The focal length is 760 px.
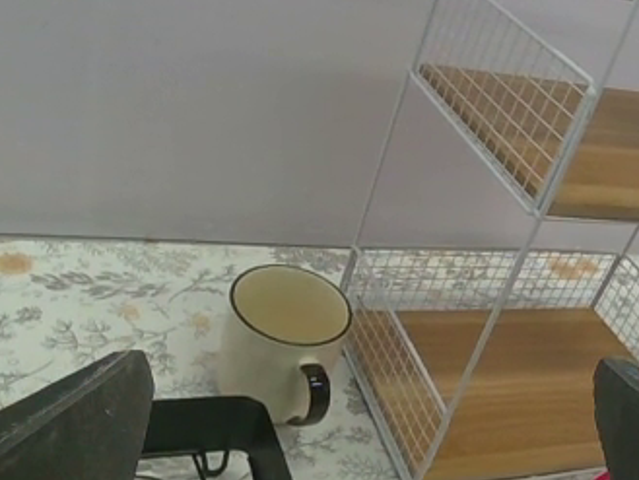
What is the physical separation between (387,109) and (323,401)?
33.0cm

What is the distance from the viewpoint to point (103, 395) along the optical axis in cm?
12.8

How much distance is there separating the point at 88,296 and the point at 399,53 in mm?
345

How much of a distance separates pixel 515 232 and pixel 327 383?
43.9 cm

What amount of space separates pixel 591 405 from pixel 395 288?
8.46 inches

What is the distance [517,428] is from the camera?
59.9 centimetres

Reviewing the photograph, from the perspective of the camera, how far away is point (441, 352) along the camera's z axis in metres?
0.655

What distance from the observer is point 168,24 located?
0.635 meters

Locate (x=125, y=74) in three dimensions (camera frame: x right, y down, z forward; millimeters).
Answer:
(-159, -135, 648)

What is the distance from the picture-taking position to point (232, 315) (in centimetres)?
52.4

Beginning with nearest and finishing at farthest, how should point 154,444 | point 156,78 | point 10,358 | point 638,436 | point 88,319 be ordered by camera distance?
point 638,436, point 154,444, point 10,358, point 88,319, point 156,78

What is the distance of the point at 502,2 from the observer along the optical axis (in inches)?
27.55

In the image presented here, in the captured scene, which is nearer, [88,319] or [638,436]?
[638,436]

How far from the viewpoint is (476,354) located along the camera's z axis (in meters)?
0.463

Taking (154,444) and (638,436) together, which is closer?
(638,436)

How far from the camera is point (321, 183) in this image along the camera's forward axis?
75.5cm

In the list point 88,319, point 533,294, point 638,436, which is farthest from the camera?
point 533,294

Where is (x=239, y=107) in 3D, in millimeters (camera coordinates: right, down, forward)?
(-69, -116, 690)

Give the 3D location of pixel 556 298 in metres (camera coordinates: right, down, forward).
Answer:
(0.254, 0.062, 0.796)

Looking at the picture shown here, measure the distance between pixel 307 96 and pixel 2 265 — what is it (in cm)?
29.7

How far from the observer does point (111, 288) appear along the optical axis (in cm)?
64.7

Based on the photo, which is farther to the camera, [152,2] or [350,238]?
[350,238]

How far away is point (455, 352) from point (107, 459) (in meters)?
0.556
